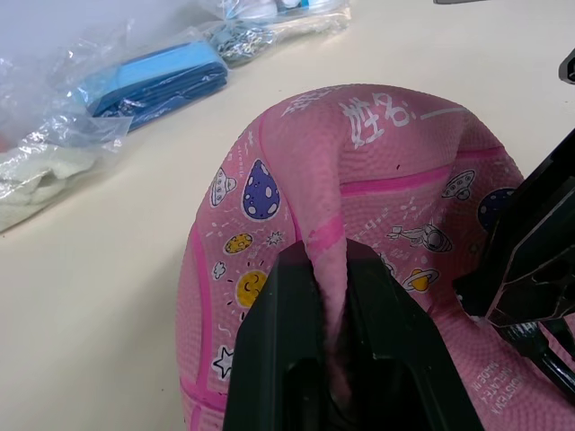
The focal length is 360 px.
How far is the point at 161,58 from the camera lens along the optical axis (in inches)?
18.32

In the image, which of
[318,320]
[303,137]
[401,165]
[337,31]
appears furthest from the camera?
[337,31]

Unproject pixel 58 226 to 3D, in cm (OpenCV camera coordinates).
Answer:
(-21.5, 0.8, 32.7)

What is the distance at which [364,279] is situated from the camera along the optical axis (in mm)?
68

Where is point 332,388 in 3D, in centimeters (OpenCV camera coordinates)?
(0.8, 3.2, 6.5)

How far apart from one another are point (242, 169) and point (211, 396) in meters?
0.07

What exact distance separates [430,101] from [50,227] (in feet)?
1.14

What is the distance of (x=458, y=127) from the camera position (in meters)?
0.12

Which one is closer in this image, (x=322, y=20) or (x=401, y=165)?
(x=401, y=165)

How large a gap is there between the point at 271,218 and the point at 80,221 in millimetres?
285

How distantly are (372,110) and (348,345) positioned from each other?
68 mm

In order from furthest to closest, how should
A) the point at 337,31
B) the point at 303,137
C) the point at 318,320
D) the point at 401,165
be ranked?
the point at 337,31 → the point at 401,165 → the point at 303,137 → the point at 318,320

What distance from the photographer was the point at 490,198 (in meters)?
0.14

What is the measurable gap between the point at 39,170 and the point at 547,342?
1.318 ft

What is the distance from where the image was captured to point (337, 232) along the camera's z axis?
7.3 cm

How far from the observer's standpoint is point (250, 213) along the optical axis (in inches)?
4.61

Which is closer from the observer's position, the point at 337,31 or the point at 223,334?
the point at 223,334

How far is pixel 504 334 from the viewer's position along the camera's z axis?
12.2cm

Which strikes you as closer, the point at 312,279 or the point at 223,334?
the point at 312,279

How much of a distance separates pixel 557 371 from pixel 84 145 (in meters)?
0.41

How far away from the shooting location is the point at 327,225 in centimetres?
7.3

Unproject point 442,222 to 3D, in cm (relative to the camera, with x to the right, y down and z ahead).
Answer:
(6.3, 0.2, 14.4)

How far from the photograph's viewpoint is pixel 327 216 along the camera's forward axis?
0.242 feet
